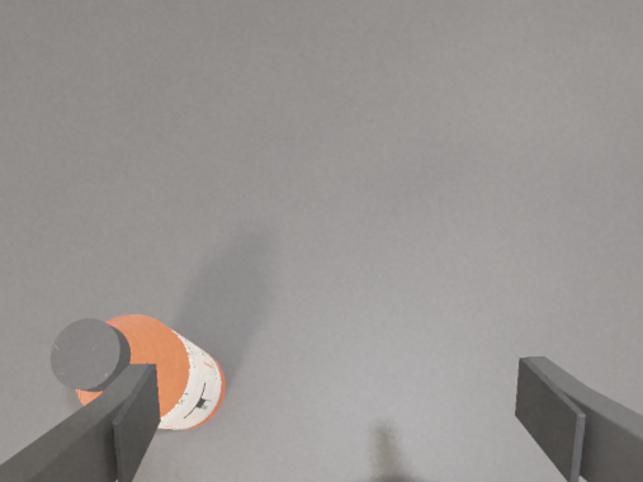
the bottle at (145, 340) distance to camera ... 0.256 m
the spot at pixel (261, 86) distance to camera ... 0.461 m
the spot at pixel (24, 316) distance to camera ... 0.399 m
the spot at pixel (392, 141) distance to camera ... 0.440 m
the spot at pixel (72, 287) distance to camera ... 0.406 m
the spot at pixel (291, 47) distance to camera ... 0.474 m
